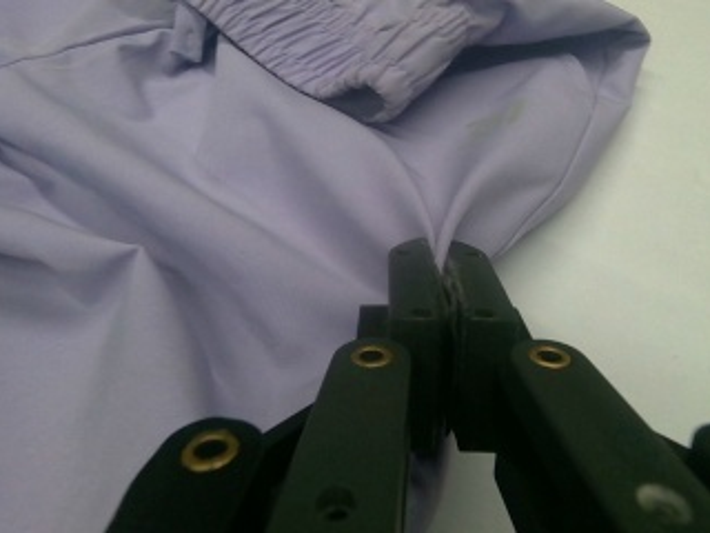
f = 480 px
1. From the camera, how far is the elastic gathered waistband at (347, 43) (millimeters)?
approx. 164 mm
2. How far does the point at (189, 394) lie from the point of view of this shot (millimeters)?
approx. 99 mm
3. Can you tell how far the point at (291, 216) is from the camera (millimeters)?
approx. 134 mm
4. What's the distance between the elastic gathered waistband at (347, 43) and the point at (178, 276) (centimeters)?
approx. 9.7 cm
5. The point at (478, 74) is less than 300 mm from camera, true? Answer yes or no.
yes
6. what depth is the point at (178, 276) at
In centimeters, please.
approx. 12.4 cm
